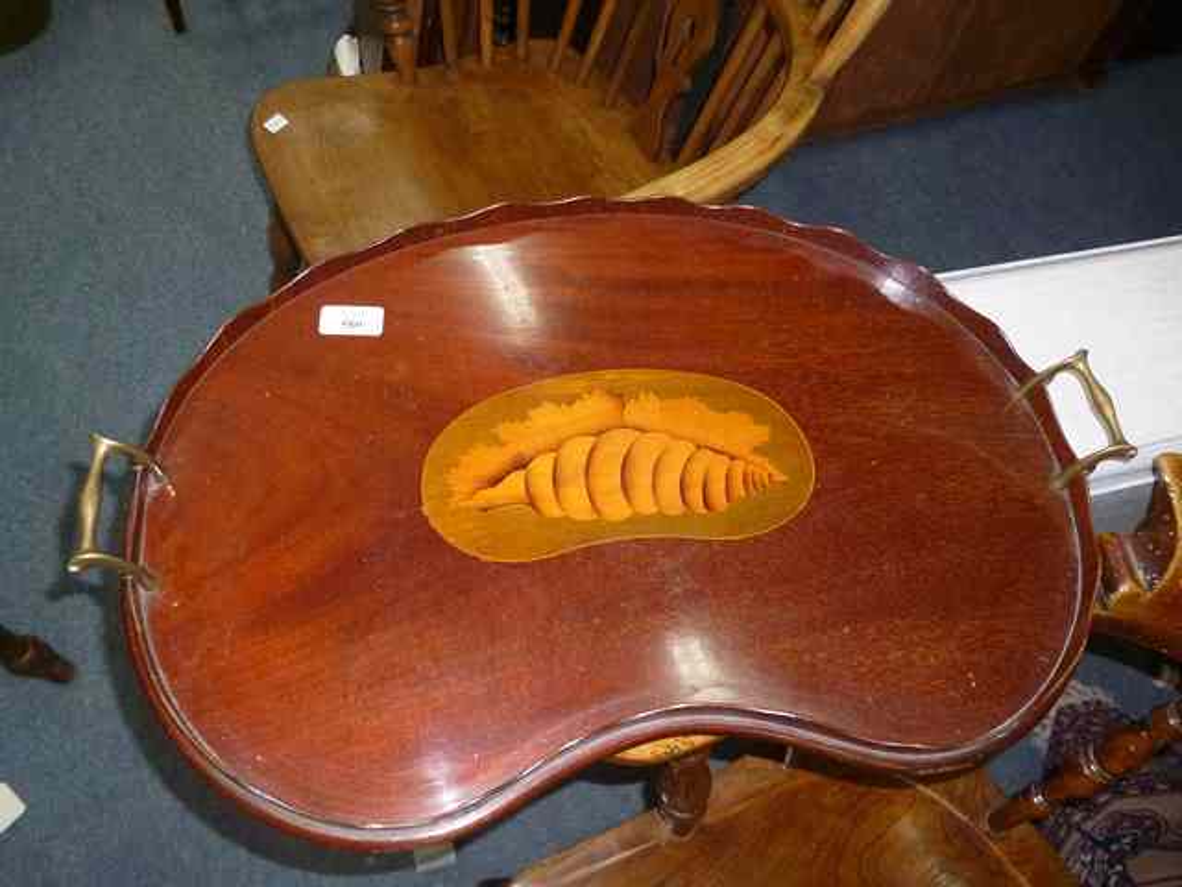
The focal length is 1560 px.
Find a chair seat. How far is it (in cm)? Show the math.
Pixel: (436, 148)
Edge pixels: (263, 167), (628, 133)
Apparent span = sqrt((628 - 263)**2 + (167 - 133)**2) = 367 px
Actual span ~ 33.9 cm
Depth = focal length * actual span / apparent span = 1560 * 33.9 / 367 = 144.1 cm
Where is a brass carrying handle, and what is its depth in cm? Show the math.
Pixel: (95, 507)
Edge pixels: (104, 566), (115, 440)
Apparent span = sqrt((115 - 104)**2 + (566 - 440)**2) = 126 px
Actual span ~ 7.1 cm
Depth = focal length * actual span / apparent span = 1560 * 7.1 / 126 = 87.9 cm
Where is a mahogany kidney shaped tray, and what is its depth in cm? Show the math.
Pixel: (595, 518)
Edge pixels: (130, 555), (1083, 481)
Apparent span = sqrt((1083 - 130)**2 + (555 - 481)**2) = 956 px
Actual span ~ 59.6 cm
Depth = focal length * actual span / apparent span = 1560 * 59.6 / 956 = 97.3 cm
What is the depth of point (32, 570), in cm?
155.7
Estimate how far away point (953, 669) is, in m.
0.937
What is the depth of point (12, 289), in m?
1.785
